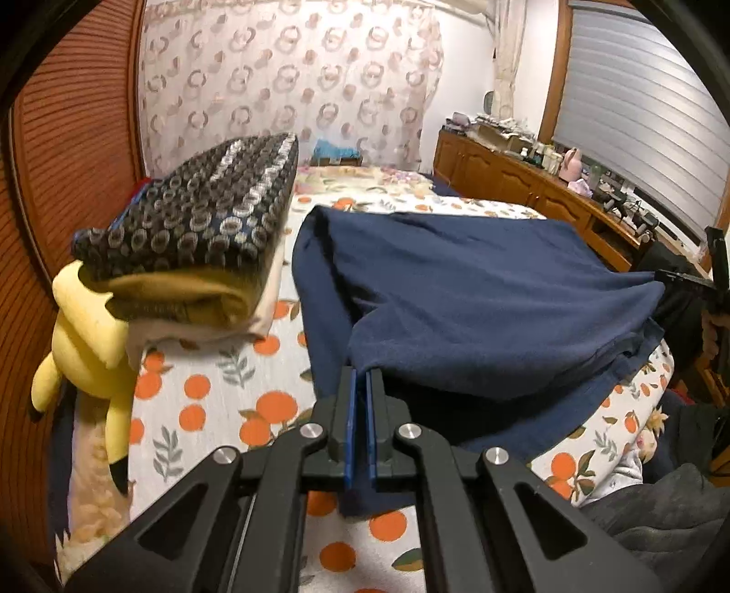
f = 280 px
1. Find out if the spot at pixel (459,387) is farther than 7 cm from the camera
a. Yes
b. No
a. Yes
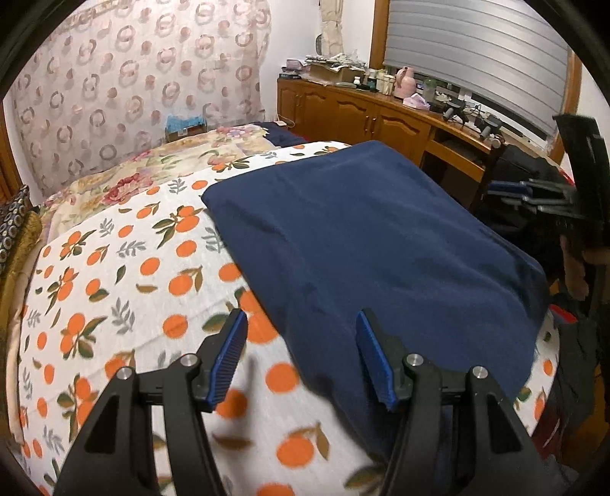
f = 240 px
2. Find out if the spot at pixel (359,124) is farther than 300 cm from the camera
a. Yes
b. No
b. No
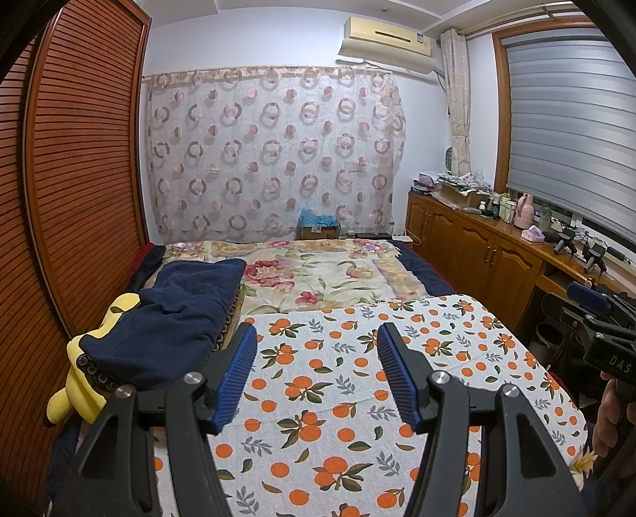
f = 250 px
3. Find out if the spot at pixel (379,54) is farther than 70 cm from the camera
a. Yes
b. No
a. Yes
